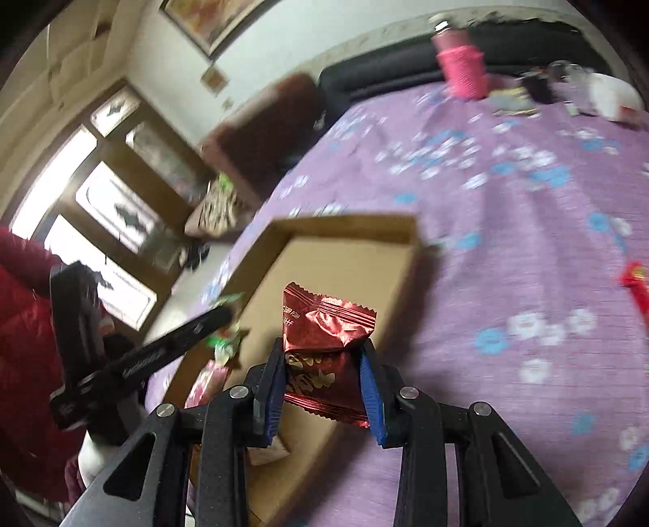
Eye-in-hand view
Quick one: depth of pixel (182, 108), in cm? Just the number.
214.9
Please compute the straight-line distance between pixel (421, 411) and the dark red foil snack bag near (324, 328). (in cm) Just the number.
5.7
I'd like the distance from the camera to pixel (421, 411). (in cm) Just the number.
6.4
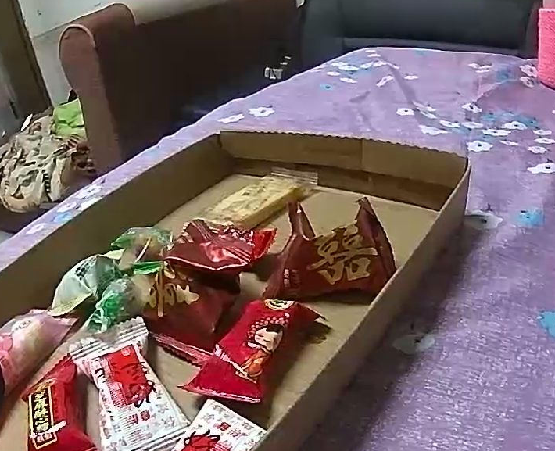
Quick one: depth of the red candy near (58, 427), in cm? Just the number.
16.6
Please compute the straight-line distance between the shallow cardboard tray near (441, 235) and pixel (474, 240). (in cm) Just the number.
4.0
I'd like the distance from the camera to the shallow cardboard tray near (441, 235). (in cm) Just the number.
24.1
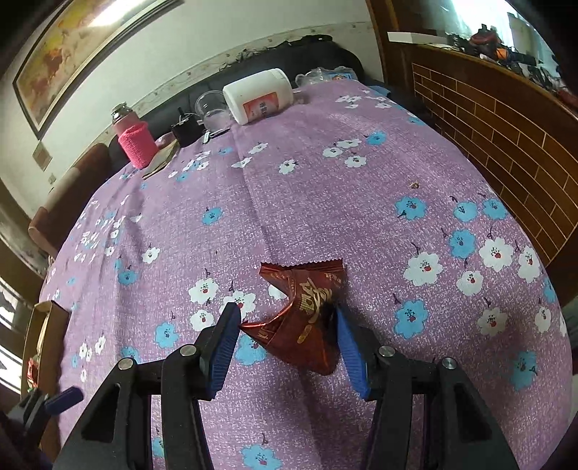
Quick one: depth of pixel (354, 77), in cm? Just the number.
77.1
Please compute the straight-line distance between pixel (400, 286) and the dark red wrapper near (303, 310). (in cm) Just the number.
6.4
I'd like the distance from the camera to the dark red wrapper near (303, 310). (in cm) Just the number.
10.4
